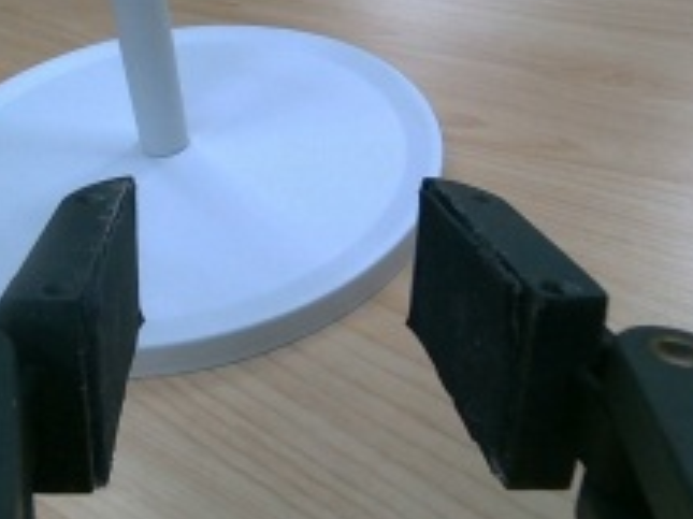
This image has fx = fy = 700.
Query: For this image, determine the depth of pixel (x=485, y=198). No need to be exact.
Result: About 0.10 m from the camera.
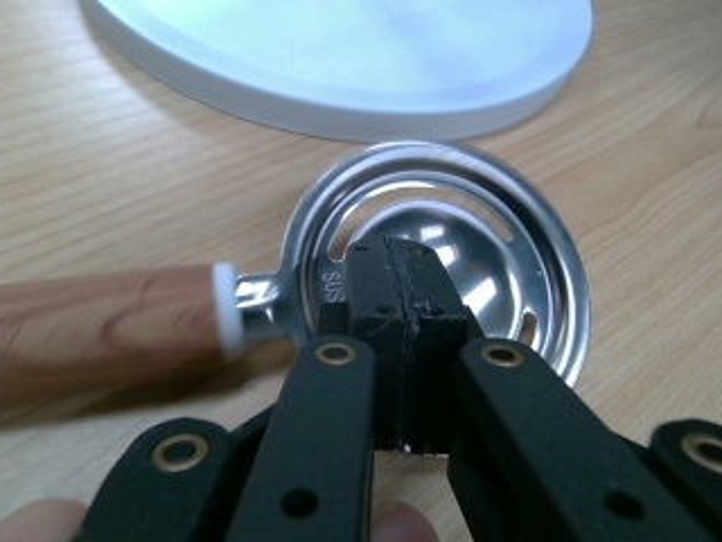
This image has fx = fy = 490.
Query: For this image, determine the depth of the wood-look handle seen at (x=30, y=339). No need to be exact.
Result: About 0.09 m from the camera.
